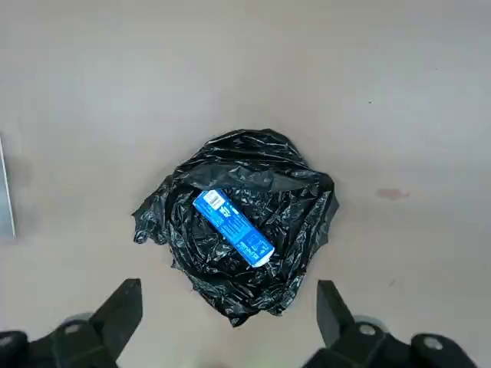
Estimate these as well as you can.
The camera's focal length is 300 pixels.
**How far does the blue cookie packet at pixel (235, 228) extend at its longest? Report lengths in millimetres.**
189mm.

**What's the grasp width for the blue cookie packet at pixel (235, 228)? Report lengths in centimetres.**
5.6cm.

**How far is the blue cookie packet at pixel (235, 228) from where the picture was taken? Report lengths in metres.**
0.572m.

